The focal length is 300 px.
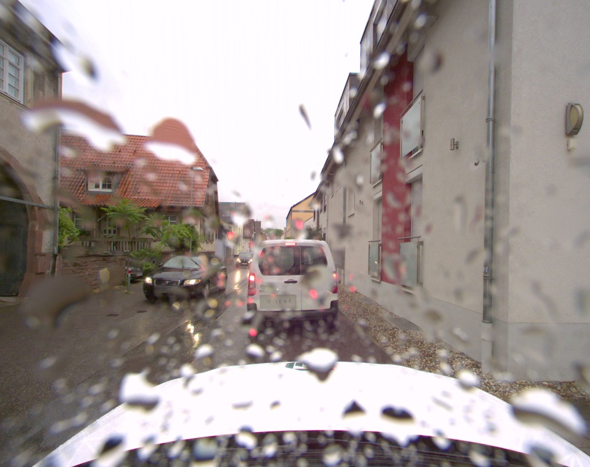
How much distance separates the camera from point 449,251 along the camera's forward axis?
15.9ft

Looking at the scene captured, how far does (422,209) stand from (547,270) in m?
2.53

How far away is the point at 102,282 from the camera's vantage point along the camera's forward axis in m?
11.1

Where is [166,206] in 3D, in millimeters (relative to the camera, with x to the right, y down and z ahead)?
(-7854, -1603, 18974)

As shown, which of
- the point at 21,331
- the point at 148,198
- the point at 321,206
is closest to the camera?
the point at 21,331

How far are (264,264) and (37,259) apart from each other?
7182mm

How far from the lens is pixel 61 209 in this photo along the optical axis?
9906 millimetres

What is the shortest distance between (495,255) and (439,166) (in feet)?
6.95

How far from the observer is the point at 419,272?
6.31 meters

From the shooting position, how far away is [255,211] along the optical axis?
5.70 meters

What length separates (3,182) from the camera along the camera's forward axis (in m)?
8.66

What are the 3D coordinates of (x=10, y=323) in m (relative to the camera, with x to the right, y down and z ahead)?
(-5.49, 1.74, 5.95)

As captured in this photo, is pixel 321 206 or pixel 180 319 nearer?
pixel 180 319

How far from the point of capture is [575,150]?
12.0 ft

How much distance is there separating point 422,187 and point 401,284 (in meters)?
2.27

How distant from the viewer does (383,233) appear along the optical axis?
8.30 metres

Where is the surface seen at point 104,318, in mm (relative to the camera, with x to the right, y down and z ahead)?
(-4155, 1842, 6667)

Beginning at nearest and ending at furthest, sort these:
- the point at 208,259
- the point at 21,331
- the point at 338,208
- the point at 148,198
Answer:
the point at 21,331
the point at 208,259
the point at 338,208
the point at 148,198

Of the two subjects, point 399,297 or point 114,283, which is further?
point 114,283

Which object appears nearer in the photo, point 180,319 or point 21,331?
point 21,331

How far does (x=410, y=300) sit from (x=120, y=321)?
20.7 ft

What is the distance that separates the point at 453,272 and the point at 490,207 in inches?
49.7

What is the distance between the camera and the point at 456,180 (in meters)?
4.71
